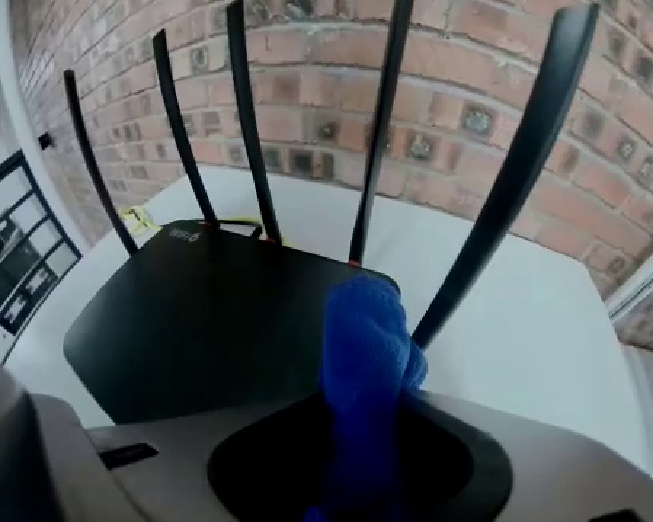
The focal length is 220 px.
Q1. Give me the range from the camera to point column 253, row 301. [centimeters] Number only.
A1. 15.8

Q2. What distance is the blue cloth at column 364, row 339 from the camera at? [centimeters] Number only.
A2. 9.2

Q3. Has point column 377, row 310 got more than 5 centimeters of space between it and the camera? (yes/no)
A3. Yes

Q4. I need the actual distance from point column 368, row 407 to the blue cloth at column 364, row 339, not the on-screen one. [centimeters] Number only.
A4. 2.9

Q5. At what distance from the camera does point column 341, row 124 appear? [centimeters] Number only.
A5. 30.5

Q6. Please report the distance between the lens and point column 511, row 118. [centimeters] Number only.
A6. 19.7

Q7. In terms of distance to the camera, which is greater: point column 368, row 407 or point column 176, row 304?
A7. point column 176, row 304

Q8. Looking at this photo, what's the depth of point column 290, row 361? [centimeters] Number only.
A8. 12.7

